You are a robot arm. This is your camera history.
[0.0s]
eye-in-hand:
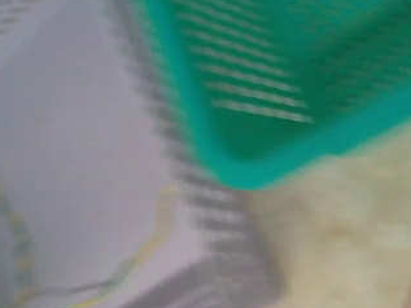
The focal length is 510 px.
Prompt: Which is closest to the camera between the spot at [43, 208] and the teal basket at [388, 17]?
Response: The teal basket at [388, 17].

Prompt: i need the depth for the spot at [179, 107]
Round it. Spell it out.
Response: Twenty-four centimetres.

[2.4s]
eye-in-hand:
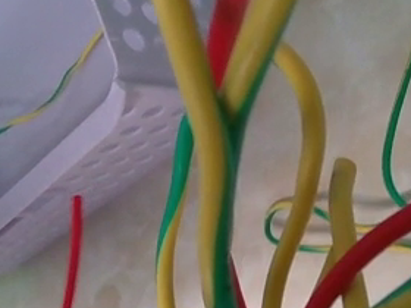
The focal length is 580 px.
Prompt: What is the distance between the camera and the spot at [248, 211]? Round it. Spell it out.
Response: Twenty-six centimetres.

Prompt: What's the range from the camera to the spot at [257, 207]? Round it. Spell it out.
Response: Twenty-six centimetres.

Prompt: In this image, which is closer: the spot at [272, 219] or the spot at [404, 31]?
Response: The spot at [404, 31].

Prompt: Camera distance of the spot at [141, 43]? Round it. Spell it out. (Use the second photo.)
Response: Twenty-one centimetres.

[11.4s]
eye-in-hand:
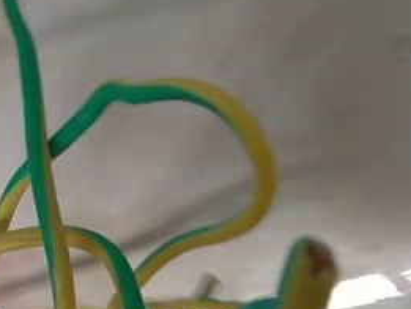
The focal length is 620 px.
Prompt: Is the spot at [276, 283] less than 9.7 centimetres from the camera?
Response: Nope.

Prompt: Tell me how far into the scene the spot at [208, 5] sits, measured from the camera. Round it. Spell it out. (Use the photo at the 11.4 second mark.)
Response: Twelve centimetres.

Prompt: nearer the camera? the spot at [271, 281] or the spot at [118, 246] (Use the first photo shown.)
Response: The spot at [271, 281].

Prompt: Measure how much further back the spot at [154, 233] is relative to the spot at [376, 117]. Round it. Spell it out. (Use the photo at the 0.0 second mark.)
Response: Eighteen centimetres.

